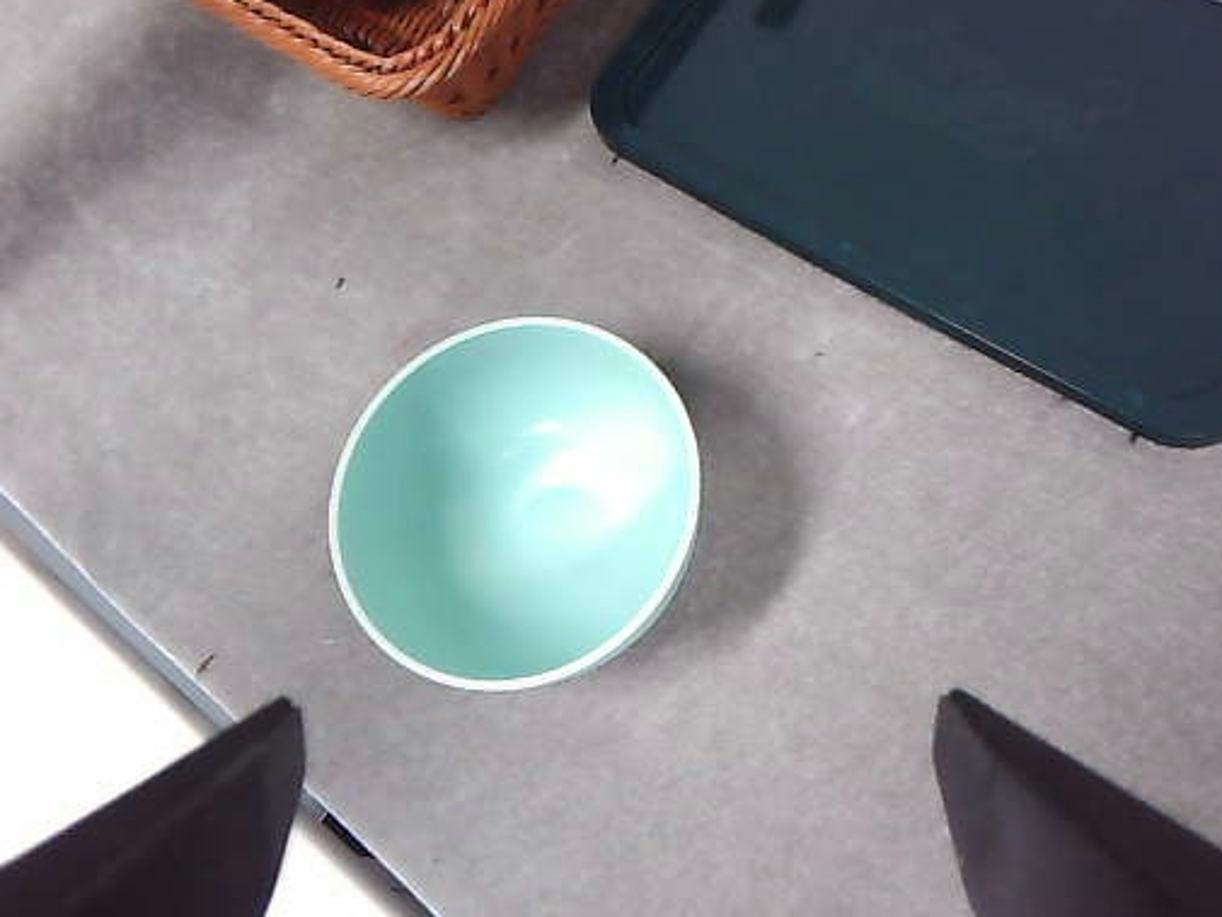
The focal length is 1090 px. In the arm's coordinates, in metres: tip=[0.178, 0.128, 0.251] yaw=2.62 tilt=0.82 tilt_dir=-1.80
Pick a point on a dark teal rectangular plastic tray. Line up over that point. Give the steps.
Dark teal rectangular plastic tray: pixel (1080, 143)
Where the gripper would land: (841, 864)
Error right in the image ~ 0.099 m
Error up in the image ~ 0.232 m
Image right, in the arm's axes = (cos(yaw), sin(yaw)) = (cos(2.62), sin(2.62)) = (-0.867, 0.498)
Image up, in the arm's axes = (-sin(yaw), cos(yaw)) = (-0.498, -0.867)
Move = error right * image right + error up * image up = 0.099 * (-0.867, 0.498) + 0.232 * (-0.498, -0.867) = (-0.201, -0.152) m
New position = tip + move = (0.178, 0.128) + (-0.201, -0.152) = (-0.023, -0.024) m
Distance to move = sqrt((-0.201)**2 + (-0.152)**2) = 0.252 m
Lined up to begin with (within 0.02 m)? 0.252 >= 0.02, so no
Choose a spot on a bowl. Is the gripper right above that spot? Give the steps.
Bowl: pixel (516, 489)
Where the gripper would land: (841, 864)
Error right in the image ~ -0.104 m
Error up in the image ~ 0.126 m
Image right, in the arm's axes = (cos(yaw), sin(yaw)) = (cos(2.62), sin(2.62)) = (-0.867, 0.498)
Image up, in the arm's axes = (-sin(yaw), cos(yaw)) = (-0.498, -0.867)
Move = error right * image right + error up * image up = -0.104 * (-0.867, 0.498) + 0.126 * (-0.498, -0.867) = (0.027, -0.161) m
New position = tip + move = (0.178, 0.128) + (0.027, -0.161) = (0.205, -0.033) m
Distance to move = sqrt(0.027**2 + (-0.161)**2) = 0.163 m
Lined up (within 0.02 m)? 0.163 >= 0.02, so no
